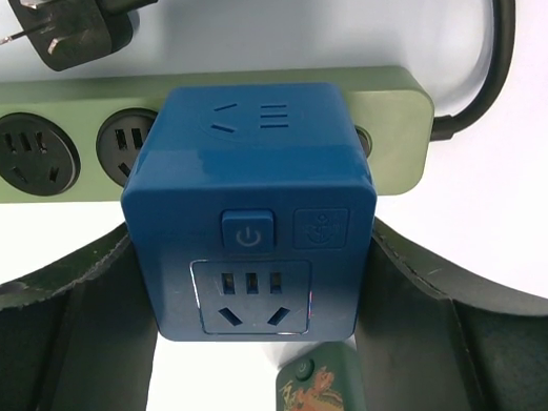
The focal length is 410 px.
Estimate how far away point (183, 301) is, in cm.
11.5
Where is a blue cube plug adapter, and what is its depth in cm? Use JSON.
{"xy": [247, 201], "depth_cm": 9.7}
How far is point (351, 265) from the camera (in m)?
0.108
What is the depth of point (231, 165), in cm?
10.2
